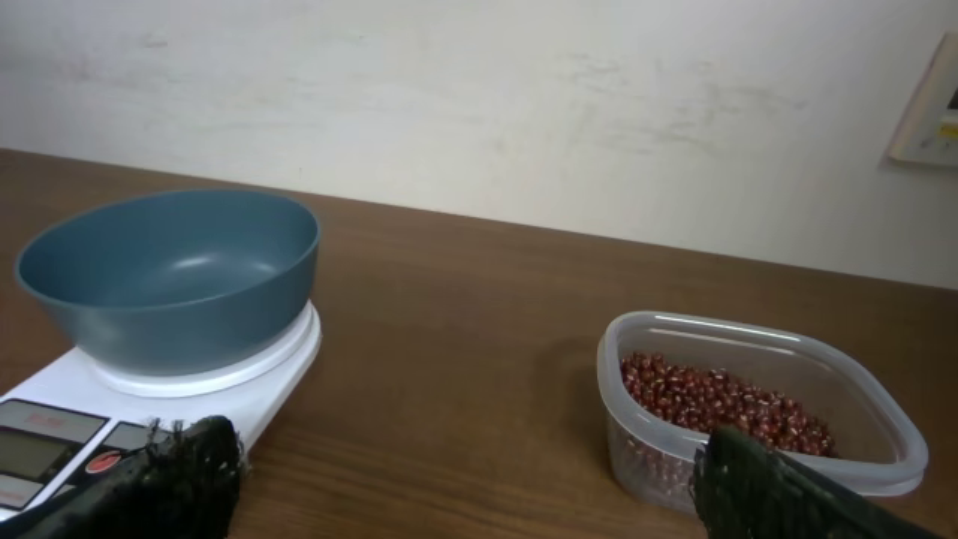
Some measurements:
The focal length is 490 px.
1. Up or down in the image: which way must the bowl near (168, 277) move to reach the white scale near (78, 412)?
Down
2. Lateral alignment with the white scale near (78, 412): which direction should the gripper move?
Left
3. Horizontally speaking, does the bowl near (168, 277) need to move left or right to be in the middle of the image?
Right
